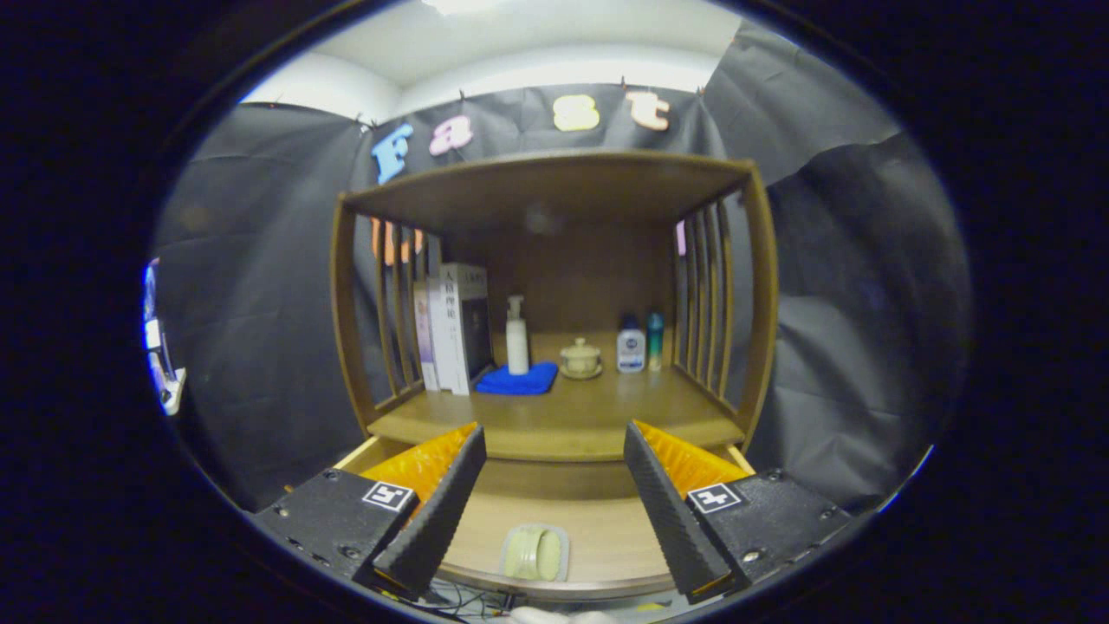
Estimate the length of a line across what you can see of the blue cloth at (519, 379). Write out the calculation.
True span ≈ 15.4 cm
Endpoints: (476, 384), (555, 376)
Apparent span = √((555 − 476)² + (384 − 376)²) = 79 px
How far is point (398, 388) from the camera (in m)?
0.415
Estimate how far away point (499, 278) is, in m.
0.617
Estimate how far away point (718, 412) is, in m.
0.350
